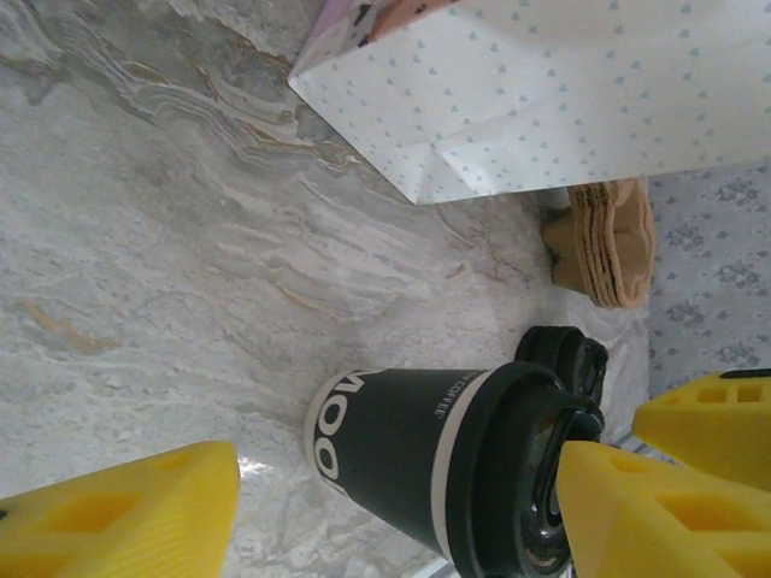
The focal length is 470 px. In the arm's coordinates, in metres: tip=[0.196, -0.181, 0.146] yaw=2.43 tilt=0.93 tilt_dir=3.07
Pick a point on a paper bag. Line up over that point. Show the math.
Paper bag: at (466, 96)
Spot straight below the gripper: (145, 390)
Error right in the picture ≈ 0.096 m
Error up in the picture ≈ 0.123 m
Picture right, in the arm's axes = (cos(yaw), sin(yaw)) = (cos(2.43), sin(2.43)) = (-0.757, 0.653)
Picture up, in the arm's axes = (-sin(yaw), cos(yaw)) = (-0.653, -0.757)
Move = error right · picture right + error up · picture up = 0.096 · (-0.757, 0.653) + 0.123 · (-0.653, -0.757) = (-0.153, -0.030) m
Target = tip + move = (0.196, -0.181) + (-0.153, -0.030) = (0.043, -0.211) m
Distance to move = √((-0.153)² + (-0.030)²) = 0.156 m
Lined up to begin with (within 0.02 m)? 0.156 ≥ 0.02, so no
